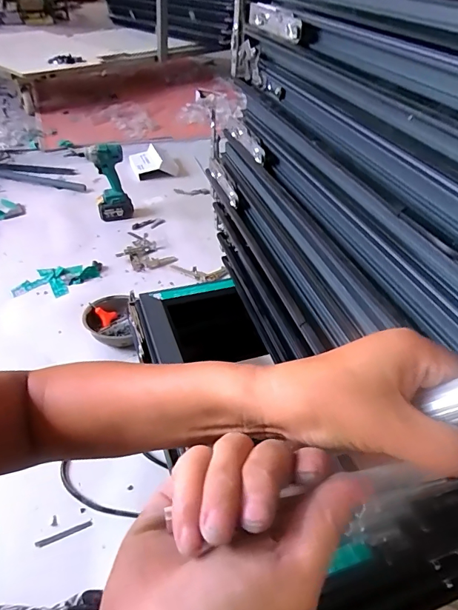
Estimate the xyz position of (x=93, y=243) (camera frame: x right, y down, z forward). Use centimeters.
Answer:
(-46.9, -21.2, 142.1)

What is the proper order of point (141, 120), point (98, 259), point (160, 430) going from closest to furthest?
point (160, 430) < point (98, 259) < point (141, 120)

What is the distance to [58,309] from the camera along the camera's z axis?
1.186 m

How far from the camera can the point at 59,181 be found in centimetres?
176.0

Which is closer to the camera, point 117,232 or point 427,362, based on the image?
point 427,362

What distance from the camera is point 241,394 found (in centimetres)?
22.2

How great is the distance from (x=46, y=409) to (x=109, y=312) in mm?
820

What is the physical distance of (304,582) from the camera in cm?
15.8

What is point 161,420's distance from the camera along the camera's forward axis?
0.850 feet

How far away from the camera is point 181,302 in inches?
30.09

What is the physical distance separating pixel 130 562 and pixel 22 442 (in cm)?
19.9

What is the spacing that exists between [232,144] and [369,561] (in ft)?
1.833

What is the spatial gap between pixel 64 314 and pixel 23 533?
2.006 feet

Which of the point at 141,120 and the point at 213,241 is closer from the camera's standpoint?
the point at 213,241

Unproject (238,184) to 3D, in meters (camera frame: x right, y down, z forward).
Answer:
(0.013, -0.171, 0.599)

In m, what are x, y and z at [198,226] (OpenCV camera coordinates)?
(-0.111, -0.287, 1.523)

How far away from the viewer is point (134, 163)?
1.917 metres

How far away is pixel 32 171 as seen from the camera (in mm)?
1845

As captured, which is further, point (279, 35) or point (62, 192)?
point (62, 192)

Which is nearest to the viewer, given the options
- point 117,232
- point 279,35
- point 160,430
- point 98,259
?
point 160,430

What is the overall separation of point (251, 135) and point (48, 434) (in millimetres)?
443

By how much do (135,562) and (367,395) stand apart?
0.130 metres

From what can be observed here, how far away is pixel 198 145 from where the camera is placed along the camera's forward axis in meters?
2.118
